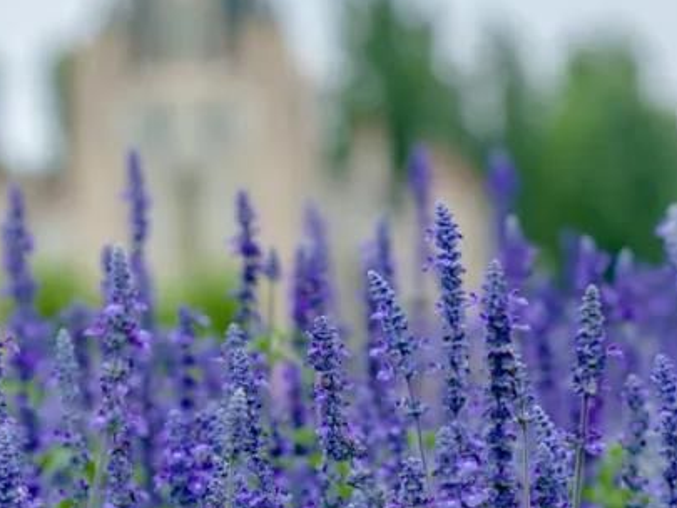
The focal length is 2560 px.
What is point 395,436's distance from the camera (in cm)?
722

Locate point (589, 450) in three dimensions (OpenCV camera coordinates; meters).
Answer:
(0.59, 0.46, 6.06)

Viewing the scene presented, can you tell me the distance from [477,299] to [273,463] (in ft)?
4.10

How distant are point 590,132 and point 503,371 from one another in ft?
202

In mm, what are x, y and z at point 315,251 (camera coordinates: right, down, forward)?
(-76, -8, 8341)

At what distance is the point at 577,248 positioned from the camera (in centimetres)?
950

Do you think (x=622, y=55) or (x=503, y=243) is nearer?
(x=503, y=243)

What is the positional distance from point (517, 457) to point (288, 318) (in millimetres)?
3299

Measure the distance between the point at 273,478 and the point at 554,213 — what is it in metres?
61.4

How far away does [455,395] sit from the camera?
19.6ft

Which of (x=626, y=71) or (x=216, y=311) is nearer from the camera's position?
(x=216, y=311)

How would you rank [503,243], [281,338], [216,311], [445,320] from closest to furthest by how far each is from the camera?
1. [445,320]
2. [281,338]
3. [503,243]
4. [216,311]

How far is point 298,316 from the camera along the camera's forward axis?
27.4 feet

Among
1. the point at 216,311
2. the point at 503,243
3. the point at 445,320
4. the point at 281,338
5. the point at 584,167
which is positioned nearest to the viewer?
the point at 445,320

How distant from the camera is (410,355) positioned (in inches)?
236

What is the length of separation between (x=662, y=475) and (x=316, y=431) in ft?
2.88

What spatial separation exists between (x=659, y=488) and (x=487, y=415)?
2.20 ft

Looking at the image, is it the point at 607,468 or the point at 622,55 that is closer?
the point at 607,468

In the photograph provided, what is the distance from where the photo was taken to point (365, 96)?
71271mm

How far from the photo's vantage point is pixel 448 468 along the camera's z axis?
18.4 ft

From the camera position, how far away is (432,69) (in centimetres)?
6935

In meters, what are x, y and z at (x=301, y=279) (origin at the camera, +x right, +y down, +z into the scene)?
(-0.12, 0.08, 8.24)

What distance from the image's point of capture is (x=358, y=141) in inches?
2894
